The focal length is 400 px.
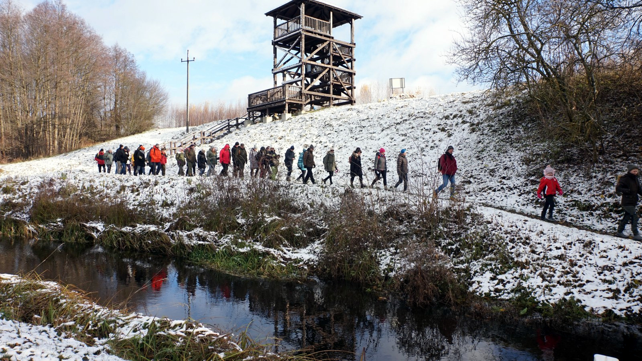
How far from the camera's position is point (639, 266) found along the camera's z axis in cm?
789

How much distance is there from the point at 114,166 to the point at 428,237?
969 inches

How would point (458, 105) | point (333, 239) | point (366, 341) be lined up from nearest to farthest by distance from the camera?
1. point (366, 341)
2. point (333, 239)
3. point (458, 105)

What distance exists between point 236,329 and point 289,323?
95cm

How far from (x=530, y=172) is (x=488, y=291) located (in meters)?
8.02

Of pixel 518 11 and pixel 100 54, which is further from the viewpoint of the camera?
pixel 100 54

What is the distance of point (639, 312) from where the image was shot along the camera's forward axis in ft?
23.2

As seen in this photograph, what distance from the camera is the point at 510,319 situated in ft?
24.9

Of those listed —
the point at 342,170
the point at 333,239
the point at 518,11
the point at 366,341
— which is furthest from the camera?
the point at 342,170

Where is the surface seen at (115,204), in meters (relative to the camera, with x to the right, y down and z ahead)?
(-6.97, 0.83, 13.53)

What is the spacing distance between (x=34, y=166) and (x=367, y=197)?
24804 millimetres

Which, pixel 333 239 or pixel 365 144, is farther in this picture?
pixel 365 144

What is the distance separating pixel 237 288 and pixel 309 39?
24.8 meters

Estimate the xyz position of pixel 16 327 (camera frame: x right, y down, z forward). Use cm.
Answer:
(-354, 171, 465)

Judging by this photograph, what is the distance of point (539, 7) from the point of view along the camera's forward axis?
526 inches

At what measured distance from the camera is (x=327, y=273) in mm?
9922

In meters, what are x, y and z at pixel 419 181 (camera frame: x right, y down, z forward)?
(3.83, 0.05, 15.61)

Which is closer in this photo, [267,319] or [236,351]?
[236,351]

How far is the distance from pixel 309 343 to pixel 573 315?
4.91m

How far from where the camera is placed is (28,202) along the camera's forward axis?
14.9 metres

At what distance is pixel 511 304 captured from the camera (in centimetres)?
787

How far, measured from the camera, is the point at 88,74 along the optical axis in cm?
3550

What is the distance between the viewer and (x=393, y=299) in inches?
340
